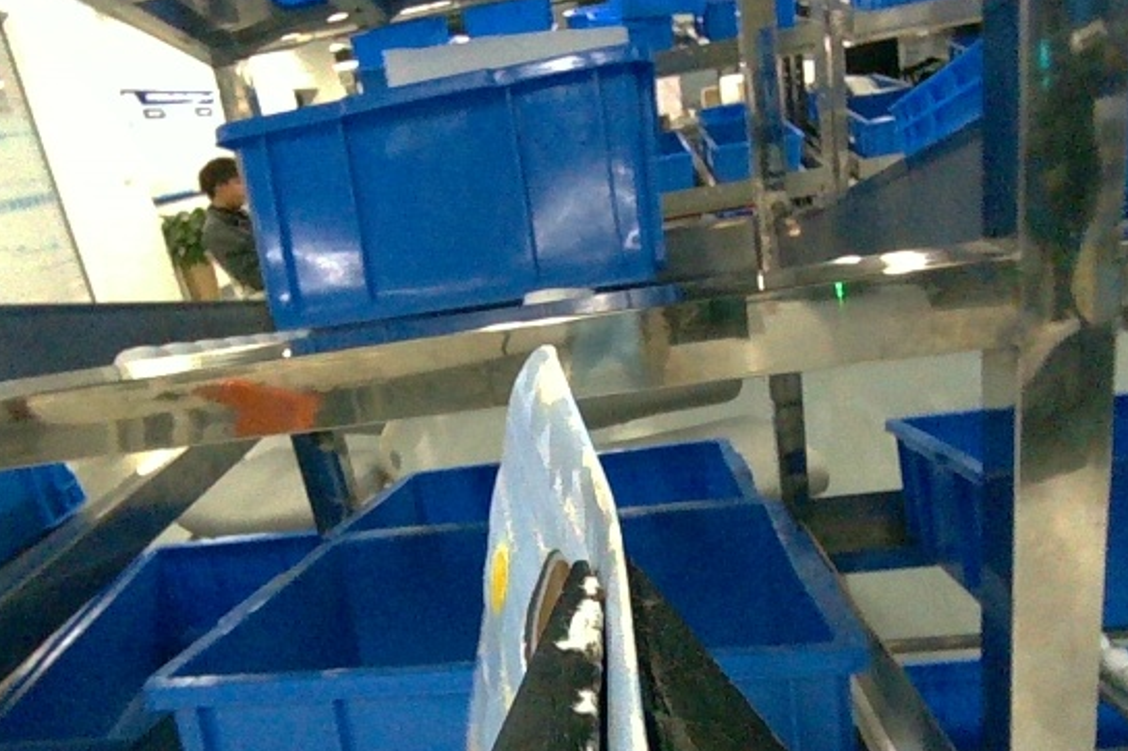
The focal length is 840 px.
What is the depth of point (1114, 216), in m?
0.32
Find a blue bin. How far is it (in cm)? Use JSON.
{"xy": [365, 179], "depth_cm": 68.0}
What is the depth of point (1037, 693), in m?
0.38
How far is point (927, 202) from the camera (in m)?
0.47
